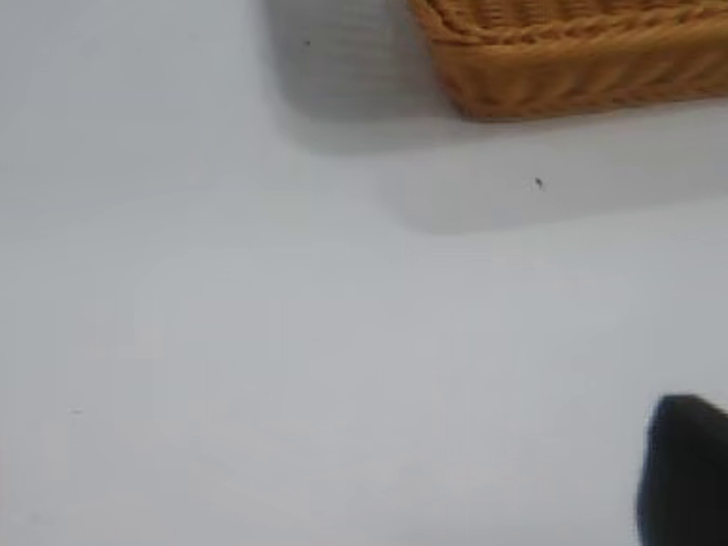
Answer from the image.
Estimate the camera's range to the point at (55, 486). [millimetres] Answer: Close to 347 millimetres.
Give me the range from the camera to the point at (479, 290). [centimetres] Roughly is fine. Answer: Roughly 40 centimetres.
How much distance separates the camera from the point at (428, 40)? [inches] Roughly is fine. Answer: The point at (428, 40) sits about 15 inches away.
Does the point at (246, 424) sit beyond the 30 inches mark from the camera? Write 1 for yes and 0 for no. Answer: 0
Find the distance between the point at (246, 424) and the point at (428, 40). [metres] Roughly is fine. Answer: Around 0.17 metres.
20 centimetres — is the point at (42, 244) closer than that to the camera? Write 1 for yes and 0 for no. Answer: 0
